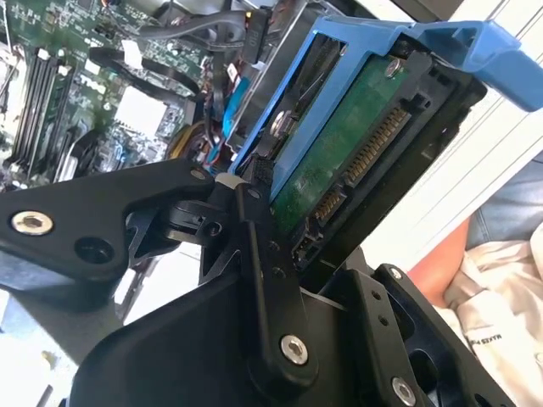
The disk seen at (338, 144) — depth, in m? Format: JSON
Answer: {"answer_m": 0.107}
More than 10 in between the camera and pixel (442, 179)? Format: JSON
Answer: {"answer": true}
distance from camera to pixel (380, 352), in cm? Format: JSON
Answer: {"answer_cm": 7.5}
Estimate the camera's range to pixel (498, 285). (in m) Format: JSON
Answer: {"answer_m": 0.653}
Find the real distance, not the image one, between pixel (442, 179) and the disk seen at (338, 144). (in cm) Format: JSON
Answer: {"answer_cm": 39.6}
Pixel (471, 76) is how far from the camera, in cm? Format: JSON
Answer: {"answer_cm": 7.9}
